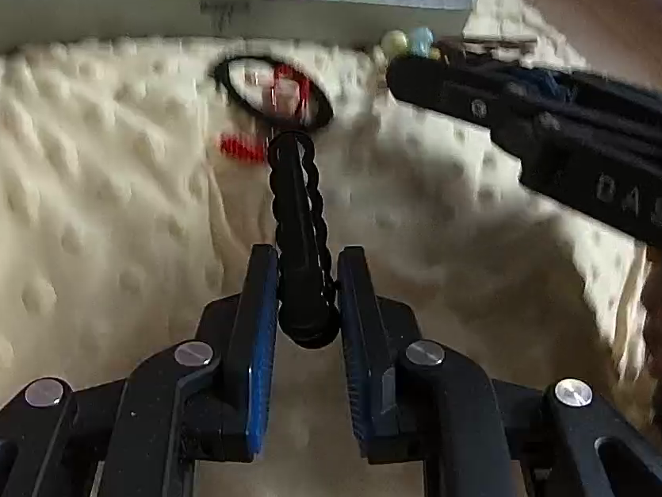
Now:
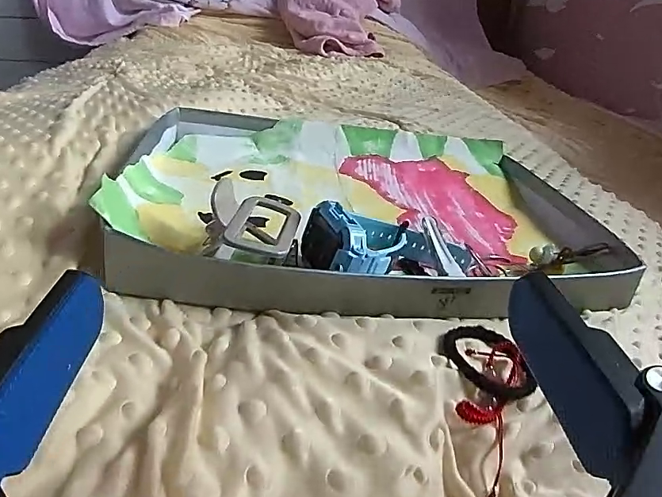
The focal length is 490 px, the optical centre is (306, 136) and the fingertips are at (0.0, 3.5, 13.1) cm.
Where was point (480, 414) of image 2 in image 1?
[251, 151]
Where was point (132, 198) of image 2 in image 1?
out of view
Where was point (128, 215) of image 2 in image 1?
out of view
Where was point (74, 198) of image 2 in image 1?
out of view
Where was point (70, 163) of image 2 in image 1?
out of view
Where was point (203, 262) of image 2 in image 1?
out of view
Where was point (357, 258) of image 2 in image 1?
out of view
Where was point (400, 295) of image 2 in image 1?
[166, 13]
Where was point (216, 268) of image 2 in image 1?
out of view
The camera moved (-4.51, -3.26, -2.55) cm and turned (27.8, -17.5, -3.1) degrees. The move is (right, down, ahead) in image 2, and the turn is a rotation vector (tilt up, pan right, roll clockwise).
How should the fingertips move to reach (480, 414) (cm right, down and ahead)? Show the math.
In image 1: (251, 151)
Lens distortion: too large to triangulate
Depth by eye ≈ 17.6 cm
Right of the camera ≈ 7.5 cm
Down from the camera ≈ 11.9 cm
From the fingertips = (right, down, depth) - fingertips = (7.5, 11.9, 17.6) - (0.0, 3.5, 13.1) = (7.5, 8.4, 4.5) cm
Between the fingers? no
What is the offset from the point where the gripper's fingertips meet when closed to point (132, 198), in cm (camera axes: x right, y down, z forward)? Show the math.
In image 1: out of view, so can't triangulate
Depth by eye ≈ 28.7 cm
Right of the camera ≈ -10.8 cm
Down from the camera ≈ 3.8 cm
From the fingertips = (right, down, depth) - fingertips = (-10.8, 3.8, 28.7) - (0.0, 3.5, 13.1) = (-10.8, 0.3, 15.6) cm
Between the fingers? no
